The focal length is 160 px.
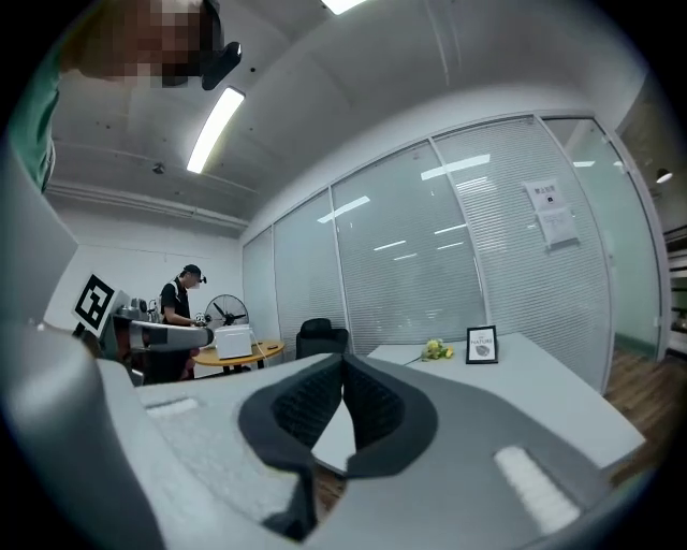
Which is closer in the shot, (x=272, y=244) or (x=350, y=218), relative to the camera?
(x=350, y=218)

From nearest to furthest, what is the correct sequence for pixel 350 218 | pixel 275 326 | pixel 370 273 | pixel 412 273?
pixel 412 273 < pixel 370 273 < pixel 350 218 < pixel 275 326

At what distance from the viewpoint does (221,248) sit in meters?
2.691

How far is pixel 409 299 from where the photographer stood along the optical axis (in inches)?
46.27

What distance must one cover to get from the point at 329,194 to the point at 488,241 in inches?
62.10

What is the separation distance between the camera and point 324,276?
1.650m

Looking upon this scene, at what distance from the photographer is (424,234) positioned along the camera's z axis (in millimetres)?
1141

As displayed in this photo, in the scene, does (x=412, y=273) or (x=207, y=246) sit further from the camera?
(x=207, y=246)

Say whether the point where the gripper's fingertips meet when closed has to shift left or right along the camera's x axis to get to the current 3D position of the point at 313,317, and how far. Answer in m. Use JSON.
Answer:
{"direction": "left", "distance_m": 0.329}

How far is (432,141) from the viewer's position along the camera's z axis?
110.3cm

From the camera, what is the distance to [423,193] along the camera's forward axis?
1156 millimetres

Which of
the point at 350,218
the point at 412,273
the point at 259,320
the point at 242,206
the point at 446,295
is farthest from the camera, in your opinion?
the point at 242,206

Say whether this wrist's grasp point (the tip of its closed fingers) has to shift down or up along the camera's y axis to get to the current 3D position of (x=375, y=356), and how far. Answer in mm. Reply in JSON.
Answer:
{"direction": "down", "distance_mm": 518}

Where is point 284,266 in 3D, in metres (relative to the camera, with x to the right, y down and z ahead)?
(-0.788, -0.081, 2.048)

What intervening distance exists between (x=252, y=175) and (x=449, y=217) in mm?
3403

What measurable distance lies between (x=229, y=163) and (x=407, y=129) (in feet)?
9.809

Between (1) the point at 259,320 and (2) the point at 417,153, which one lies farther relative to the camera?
(1) the point at 259,320

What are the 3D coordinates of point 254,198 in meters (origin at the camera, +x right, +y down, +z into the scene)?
(-1.811, -1.507, 2.842)

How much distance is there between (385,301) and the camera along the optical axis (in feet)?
4.195

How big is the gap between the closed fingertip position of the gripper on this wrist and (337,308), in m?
1.460

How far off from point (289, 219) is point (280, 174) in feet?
3.403

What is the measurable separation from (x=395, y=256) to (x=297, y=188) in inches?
66.67

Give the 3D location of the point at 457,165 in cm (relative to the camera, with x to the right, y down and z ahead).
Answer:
(90.5, -86.1, 100.3)

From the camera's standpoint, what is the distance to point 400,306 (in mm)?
1206

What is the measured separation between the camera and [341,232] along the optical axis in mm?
1574

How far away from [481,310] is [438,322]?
1.013 ft

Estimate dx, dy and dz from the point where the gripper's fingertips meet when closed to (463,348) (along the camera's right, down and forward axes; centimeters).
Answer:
(72.4, 40.6, 69.6)
